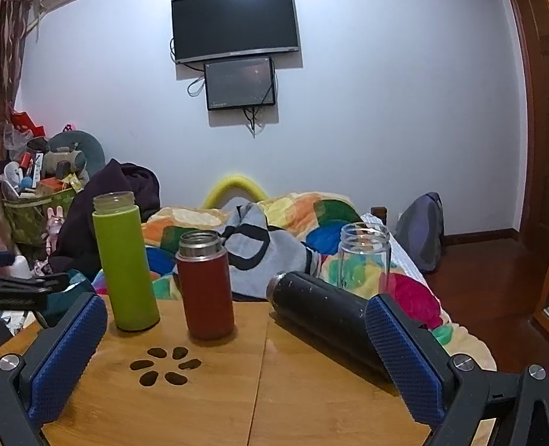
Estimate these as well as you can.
(1) Estimate depth: the spot at (409, 180). Roughly is fine. Use a full sentence.
Solution: The picture puts the spot at (409, 180) at a depth of 6ft.
(2) Compare the depth of the spot at (205, 2) and the spot at (223, 398). Which is farther? Use a full sentence.
Solution: Of the two, the spot at (205, 2) and the spot at (223, 398), the farther is the spot at (205, 2).
(3) Give the depth of the spot at (207, 166) relative to the camera. Roughly is fine. Use a full sentence.
Solution: The spot at (207, 166) appears at a camera distance of 6ft.
